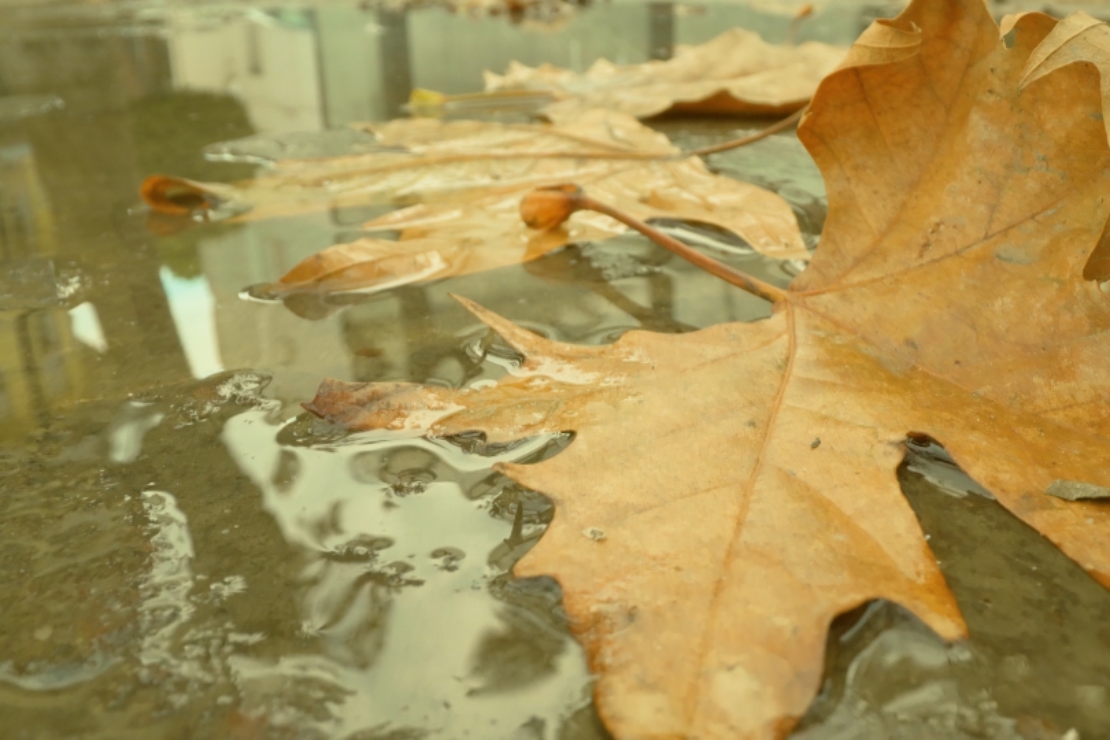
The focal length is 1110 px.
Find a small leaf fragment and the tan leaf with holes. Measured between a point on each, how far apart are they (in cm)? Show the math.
Small leaf fragment: at (1083, 491), depth ≈ 14.3 cm
Tan leaf with holes: at (488, 199), depth ≈ 25.1 cm
Gap in the image plane ≈ 10.5 cm
Depth gap = 25.1 - 14.3 = 10.8 cm
Total distance = √(gap in the image plane² + depth gap²) = √(10.5² + 10.8²) = 15.1 cm
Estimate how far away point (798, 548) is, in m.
0.135
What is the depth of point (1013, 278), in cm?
16.7
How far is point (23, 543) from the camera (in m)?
0.149
